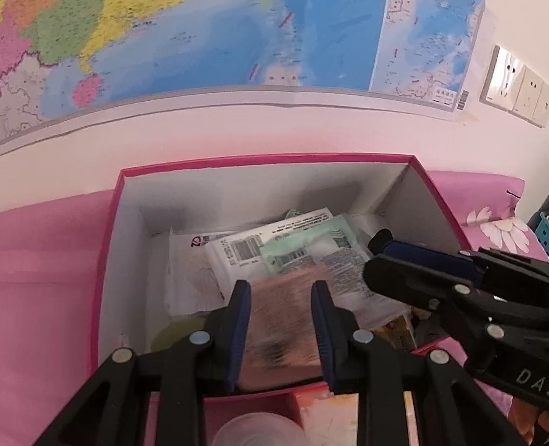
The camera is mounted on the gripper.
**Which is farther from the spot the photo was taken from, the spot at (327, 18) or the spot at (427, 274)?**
spot at (327, 18)

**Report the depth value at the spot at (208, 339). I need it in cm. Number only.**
7.7

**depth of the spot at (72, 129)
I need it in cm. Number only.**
19.1

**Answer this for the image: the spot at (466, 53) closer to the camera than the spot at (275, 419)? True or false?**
False

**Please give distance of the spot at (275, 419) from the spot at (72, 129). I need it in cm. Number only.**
29.1

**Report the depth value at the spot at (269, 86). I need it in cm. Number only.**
20.9

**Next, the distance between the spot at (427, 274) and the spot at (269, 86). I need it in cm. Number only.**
19.6

